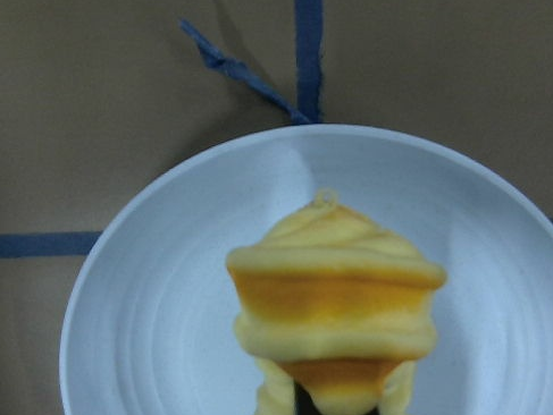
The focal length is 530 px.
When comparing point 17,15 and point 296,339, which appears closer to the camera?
point 296,339

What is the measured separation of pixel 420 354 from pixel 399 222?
80mm

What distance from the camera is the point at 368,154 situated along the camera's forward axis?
0.182m

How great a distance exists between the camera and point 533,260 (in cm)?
18.6

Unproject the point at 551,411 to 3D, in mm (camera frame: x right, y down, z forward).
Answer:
(107, 79, 200)

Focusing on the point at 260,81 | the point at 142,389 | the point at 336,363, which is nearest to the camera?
the point at 336,363

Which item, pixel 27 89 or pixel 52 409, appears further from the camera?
pixel 52 409

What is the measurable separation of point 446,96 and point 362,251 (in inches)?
3.58

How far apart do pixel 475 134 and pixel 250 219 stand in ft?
0.295

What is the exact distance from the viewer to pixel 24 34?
0.660ft

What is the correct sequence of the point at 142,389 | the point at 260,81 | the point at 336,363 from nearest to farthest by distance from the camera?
1. the point at 336,363
2. the point at 260,81
3. the point at 142,389

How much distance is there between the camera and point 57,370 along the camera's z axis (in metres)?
0.233

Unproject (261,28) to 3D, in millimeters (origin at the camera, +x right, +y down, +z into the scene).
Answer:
(-5, -65, 193)

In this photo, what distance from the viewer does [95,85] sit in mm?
203

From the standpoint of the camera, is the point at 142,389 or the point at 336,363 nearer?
the point at 336,363

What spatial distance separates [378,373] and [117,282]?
0.113 m

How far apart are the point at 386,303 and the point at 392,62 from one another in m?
0.101

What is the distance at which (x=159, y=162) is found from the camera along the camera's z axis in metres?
0.208

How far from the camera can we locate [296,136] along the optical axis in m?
0.174

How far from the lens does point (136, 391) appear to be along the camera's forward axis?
221 mm

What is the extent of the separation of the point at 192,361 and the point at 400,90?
0.138 meters

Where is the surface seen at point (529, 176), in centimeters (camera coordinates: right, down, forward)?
(9.5, -1.2, 19.6)

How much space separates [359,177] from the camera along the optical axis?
0.192 metres
